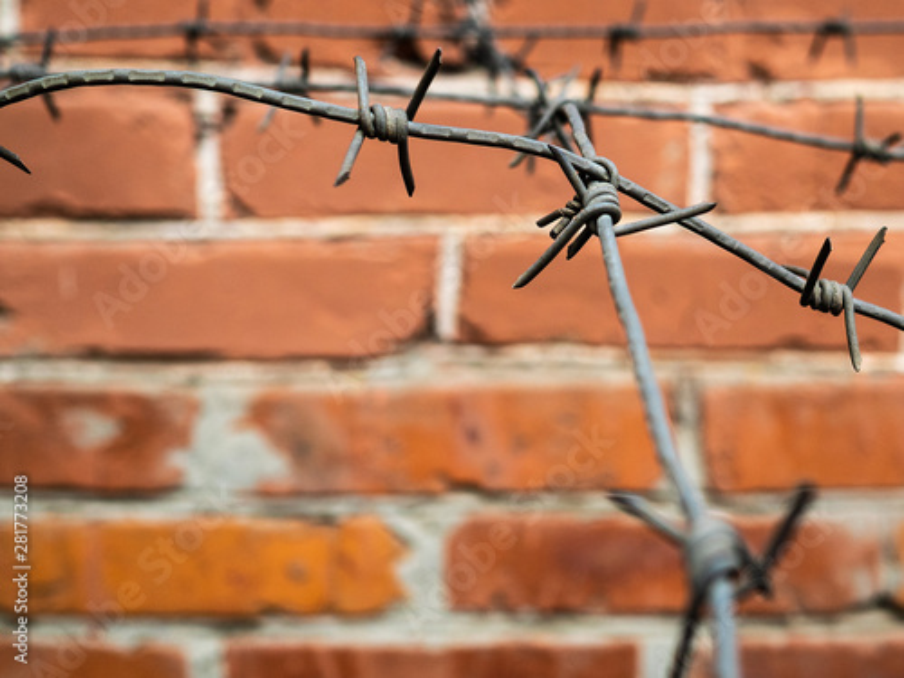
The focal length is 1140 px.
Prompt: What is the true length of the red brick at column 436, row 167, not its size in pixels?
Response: around 24.5cm

